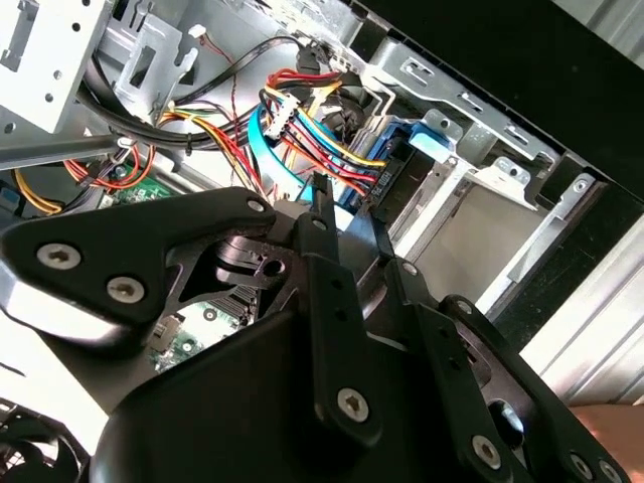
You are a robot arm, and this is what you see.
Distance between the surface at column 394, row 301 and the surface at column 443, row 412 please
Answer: approx 4.1 cm
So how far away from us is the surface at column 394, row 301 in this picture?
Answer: It's 11.0 cm away.
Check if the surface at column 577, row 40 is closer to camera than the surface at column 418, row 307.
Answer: no
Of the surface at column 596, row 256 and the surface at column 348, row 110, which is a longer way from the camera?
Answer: Looks like the surface at column 348, row 110.
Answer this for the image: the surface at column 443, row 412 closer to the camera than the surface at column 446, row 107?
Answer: yes
